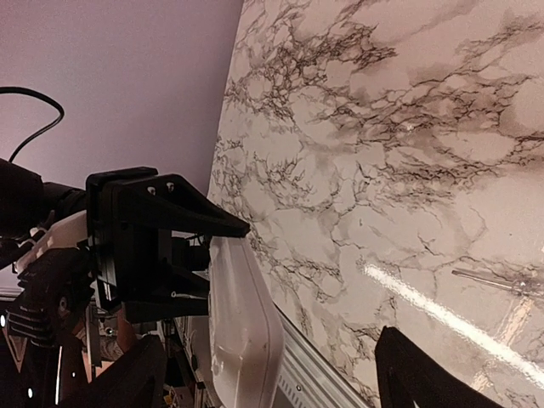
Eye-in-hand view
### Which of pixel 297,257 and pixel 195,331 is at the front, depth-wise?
Pixel 297,257.

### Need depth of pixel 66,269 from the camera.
Roughly 118 mm.

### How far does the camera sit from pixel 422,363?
Roughly 66 mm.

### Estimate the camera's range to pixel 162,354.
Roughly 93 mm.

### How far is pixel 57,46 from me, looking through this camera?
Roughly 564 mm.

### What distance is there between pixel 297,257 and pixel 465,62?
Roughly 331 mm.

